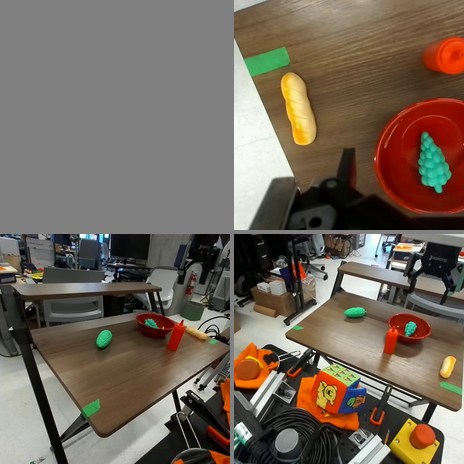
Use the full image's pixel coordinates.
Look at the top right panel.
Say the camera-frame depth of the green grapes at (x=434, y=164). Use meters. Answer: Roughly 0.36 meters
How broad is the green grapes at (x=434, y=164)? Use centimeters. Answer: Roughly 4 centimeters
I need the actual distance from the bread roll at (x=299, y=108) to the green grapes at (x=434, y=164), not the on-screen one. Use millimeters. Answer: Roughly 198 millimeters
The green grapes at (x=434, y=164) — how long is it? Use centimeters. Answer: Roughly 9 centimeters
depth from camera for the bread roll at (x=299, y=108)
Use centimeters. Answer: Roughly 35 centimeters
